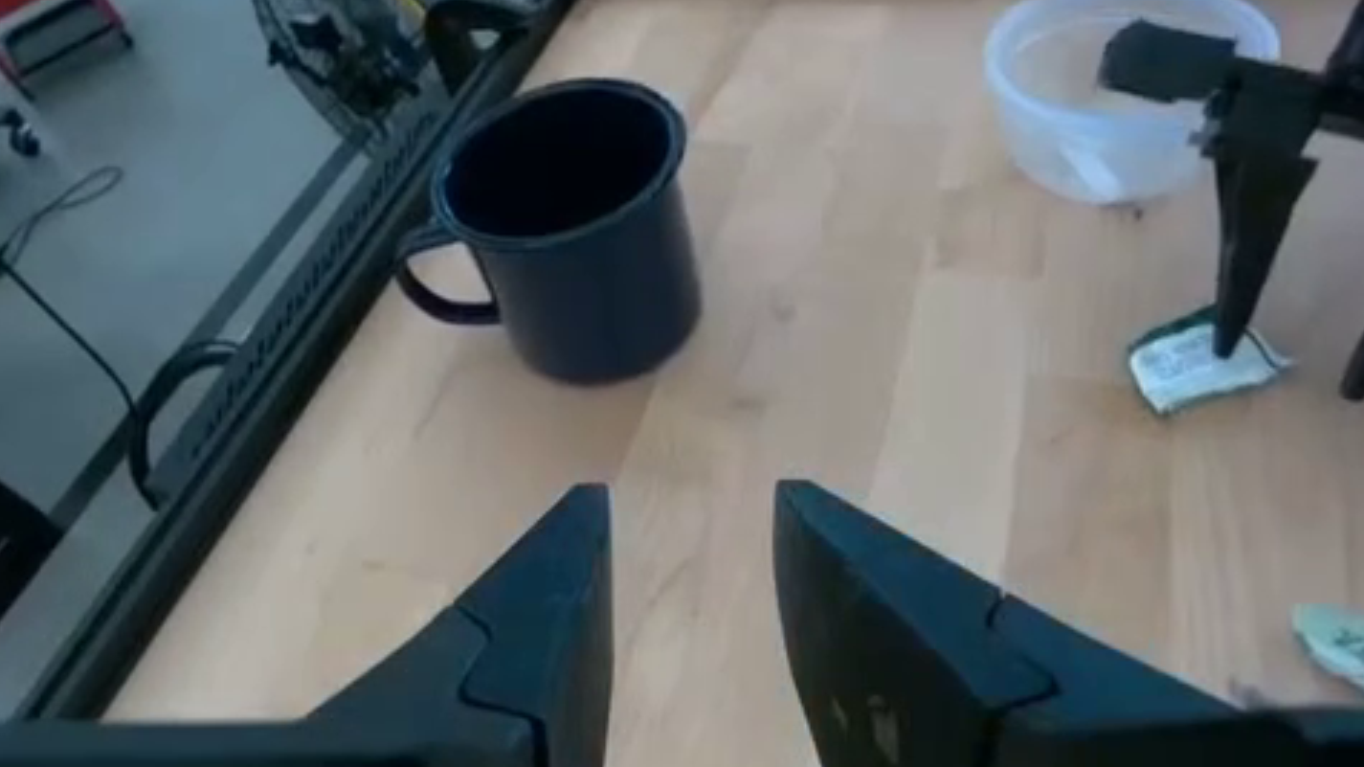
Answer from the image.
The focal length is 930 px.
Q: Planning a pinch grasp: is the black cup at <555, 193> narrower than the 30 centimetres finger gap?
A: Yes.
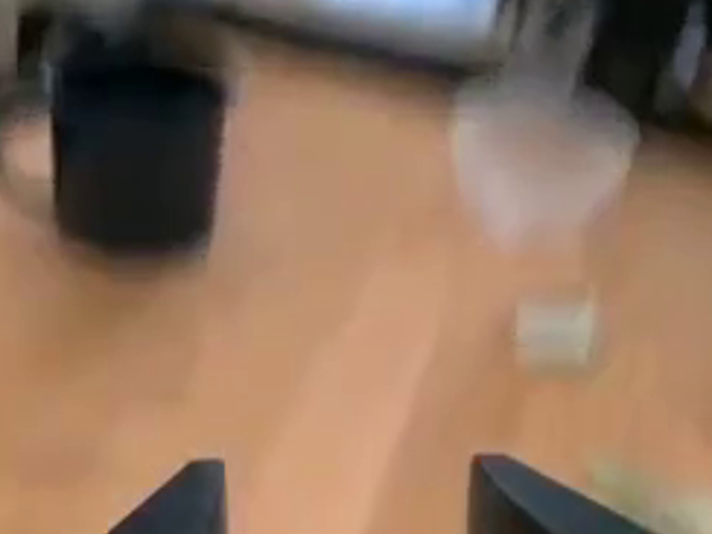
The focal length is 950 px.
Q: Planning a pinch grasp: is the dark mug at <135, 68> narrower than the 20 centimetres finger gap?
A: Yes.
